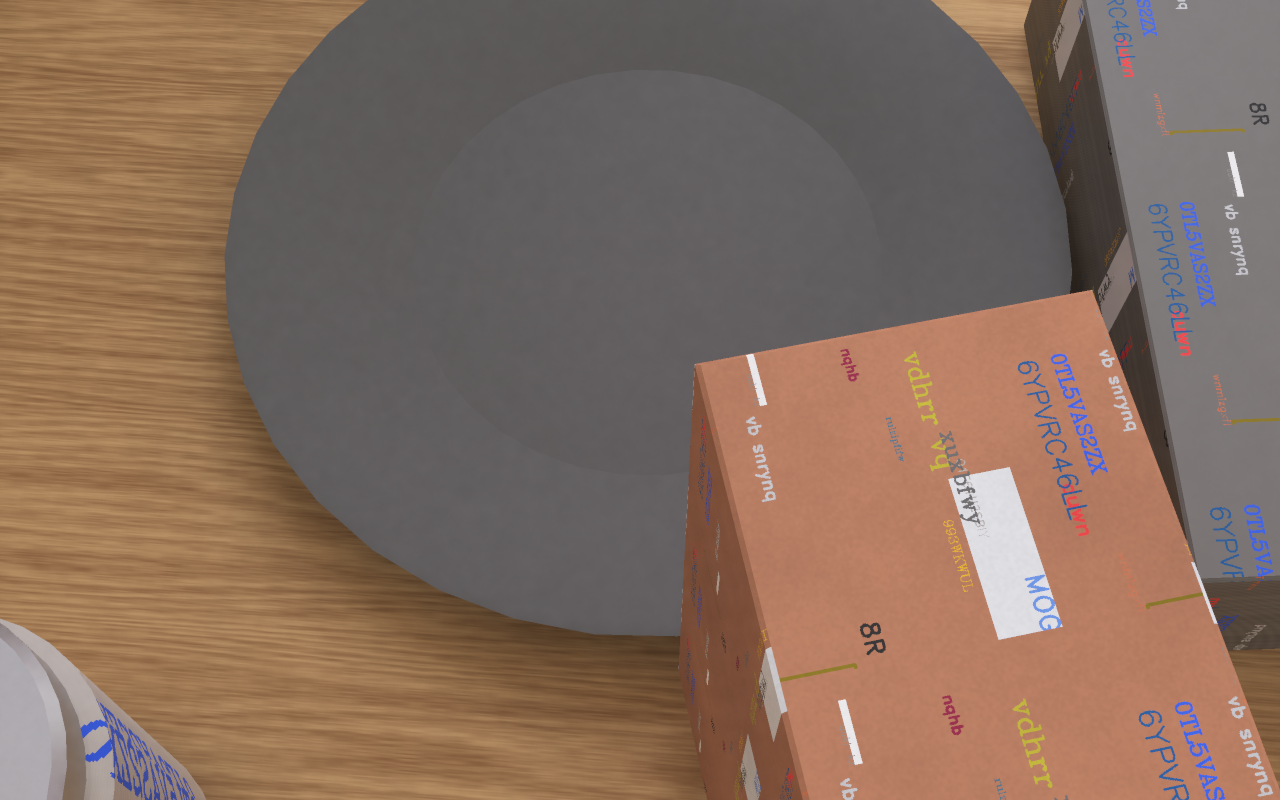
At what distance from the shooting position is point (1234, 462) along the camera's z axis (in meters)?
0.373

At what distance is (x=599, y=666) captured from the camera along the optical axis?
408mm

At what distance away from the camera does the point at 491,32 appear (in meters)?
0.480

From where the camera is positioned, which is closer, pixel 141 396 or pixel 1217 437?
pixel 1217 437

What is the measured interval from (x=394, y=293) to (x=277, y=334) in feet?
0.115

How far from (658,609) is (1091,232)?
0.152 metres

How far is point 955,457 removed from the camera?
0.818 ft

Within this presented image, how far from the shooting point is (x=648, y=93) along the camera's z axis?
1.572 ft

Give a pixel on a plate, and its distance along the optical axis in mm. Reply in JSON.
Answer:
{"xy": [596, 251], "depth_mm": 456}

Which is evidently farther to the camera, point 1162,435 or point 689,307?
point 689,307

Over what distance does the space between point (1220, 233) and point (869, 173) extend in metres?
0.103

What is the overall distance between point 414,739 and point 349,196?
0.152m

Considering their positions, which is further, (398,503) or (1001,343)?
(398,503)

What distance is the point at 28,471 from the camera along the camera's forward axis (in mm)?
432

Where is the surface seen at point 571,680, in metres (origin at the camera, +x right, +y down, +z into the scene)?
(-0.017, 0.069, 0.407)

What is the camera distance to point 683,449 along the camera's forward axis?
16.91 inches

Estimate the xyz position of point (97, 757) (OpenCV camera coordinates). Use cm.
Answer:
(-10.1, 6.6, 30.5)

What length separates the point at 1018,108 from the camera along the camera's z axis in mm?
458
